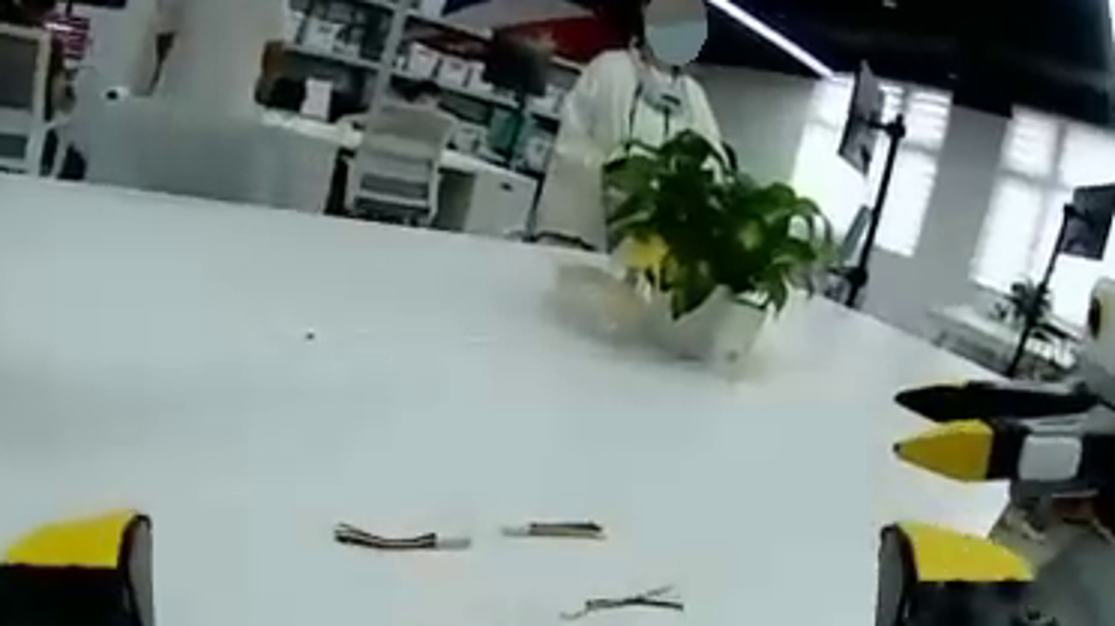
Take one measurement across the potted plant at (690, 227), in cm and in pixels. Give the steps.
Actual span: about 33.9 cm
Opposite edges: (620, 160), (779, 311)
Apparent span = sqrt((779 - 620)^2 + (311 - 160)^2) = 219 px
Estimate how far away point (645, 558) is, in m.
0.422
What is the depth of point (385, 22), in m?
5.537
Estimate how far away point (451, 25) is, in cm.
581.7
